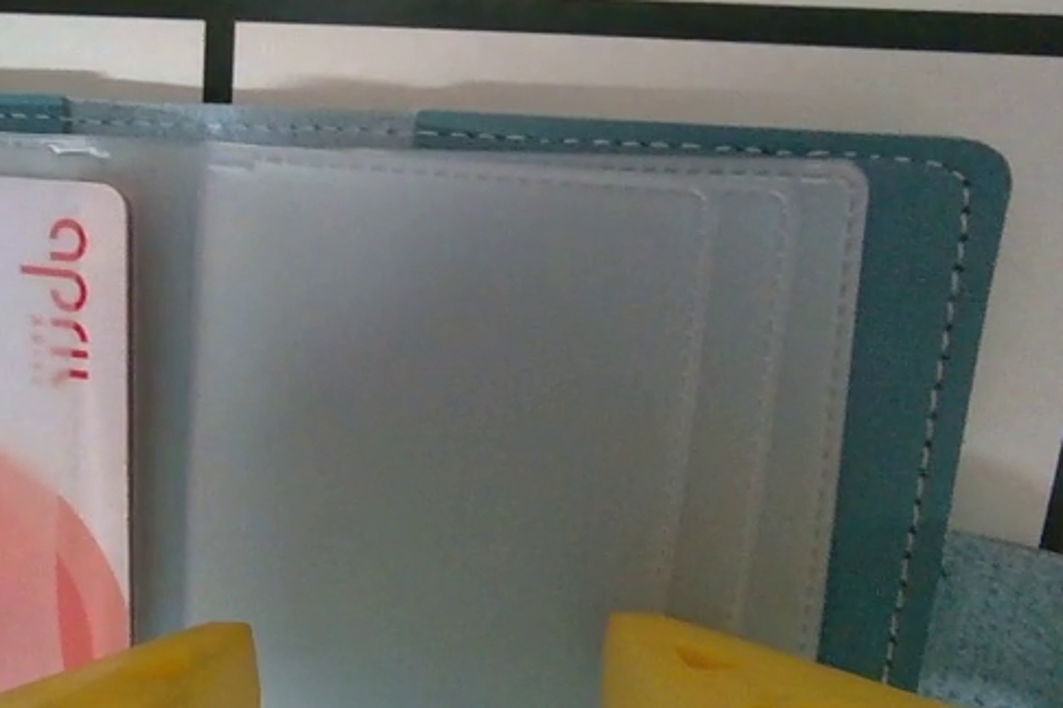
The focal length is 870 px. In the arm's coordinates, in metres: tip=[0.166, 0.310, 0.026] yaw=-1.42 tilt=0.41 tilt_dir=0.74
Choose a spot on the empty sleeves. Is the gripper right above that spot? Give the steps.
Empty sleeves: at (454, 470)
Where the gripper would land: (446, 625)
Gap right in the picture ~ 0.002 m
Gap up in the picture ~ 0.020 m
Picture right, in the arm's axes = (cos(yaw), sin(yaw)) = (cos(-1.42), sin(-1.42)) = (0.150, -0.989)
Picture up, in the arm's axes = (-sin(yaw), cos(yaw)) = (0.989, 0.150)
Move = gap right * picture right + gap up * picture up = 0.002 * (0.150, -0.989) + 0.020 * (0.989, 0.150) = (0.020, 0.001) m
Goal = tip + move = (0.166, 0.310) + (0.020, 0.001) = (0.186, 0.311) m
Distance to move = sqrt(0.020**2 + 0.001**2) = 0.02002 m
Lined up (within 0.02 m)? 0.02002 >= 0.02, so no
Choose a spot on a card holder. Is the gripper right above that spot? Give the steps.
Card holder: at (923, 406)
Where the gripper would land: (446, 625)
Gap right in the picture ~ 0.052 m
Gap up in the picture ~ 0.028 m
Picture right, in the arm's axes = (cos(yaw), sin(yaw)) = (cos(-1.42), sin(-1.42)) = (0.150, -0.989)
Picture up, in the arm's axes = (-sin(yaw), cos(yaw)) = (0.989, 0.150)
Move = gap right * picture right + gap up * picture up = 0.052 * (0.150, -0.989) + 0.028 * (0.989, 0.150) = (0.035, -0.047) m
Goal = tip + move = (0.166, 0.310) + (0.035, -0.047) = (0.201, 0.263) m
Distance to move = sqrt(0.035**2 + (-0.047)**2) = 0.059 m
Lined up (within 0.02 m)? 0.059 >= 0.02, so no
